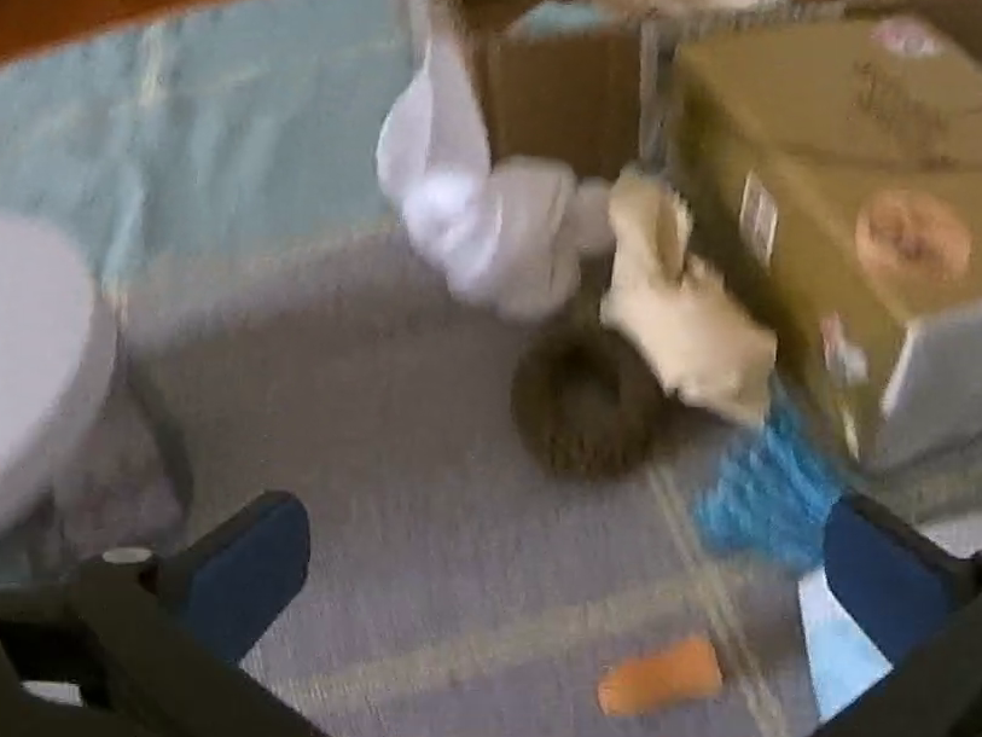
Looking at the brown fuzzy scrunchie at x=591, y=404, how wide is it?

Roughly 1.5 in.

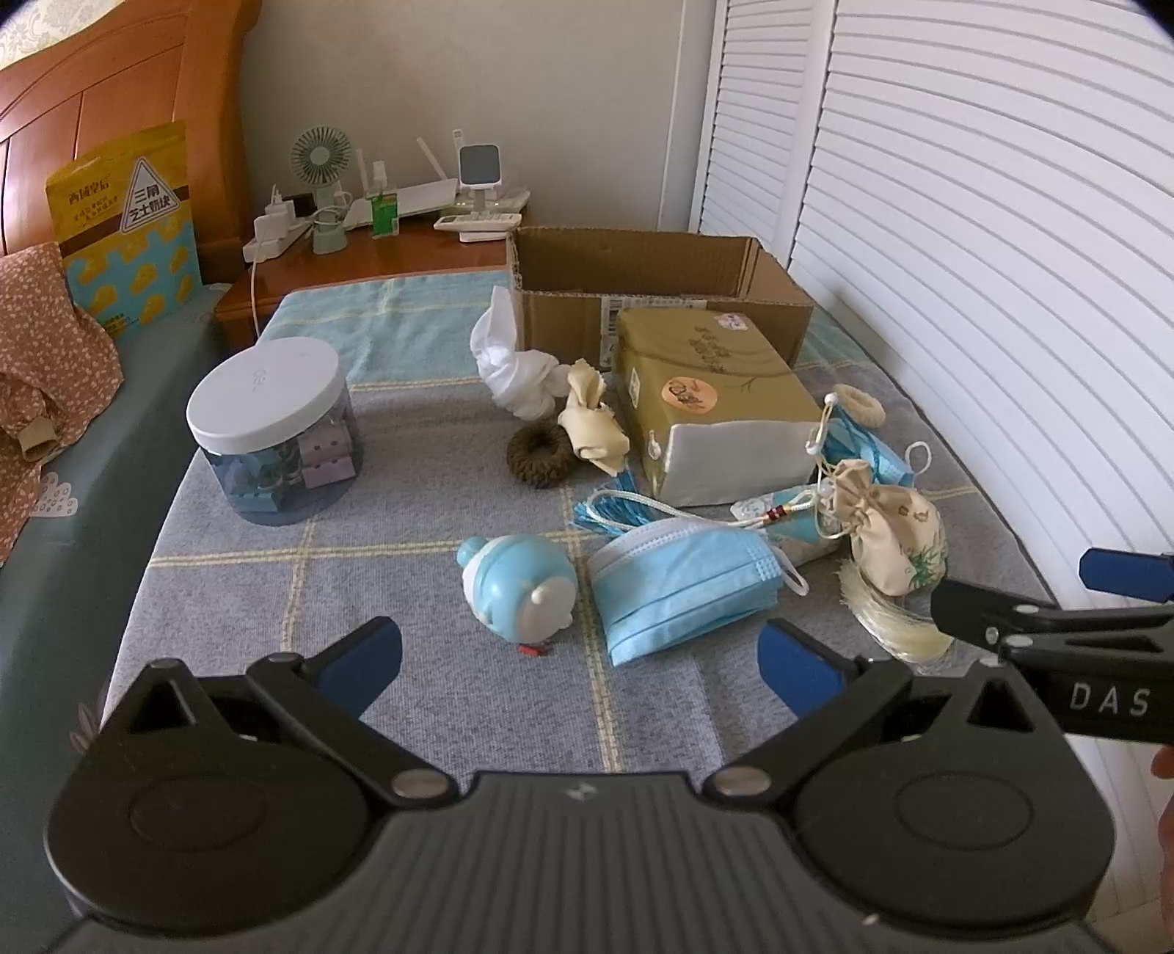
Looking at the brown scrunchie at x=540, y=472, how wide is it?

Roughly 1.5 in.

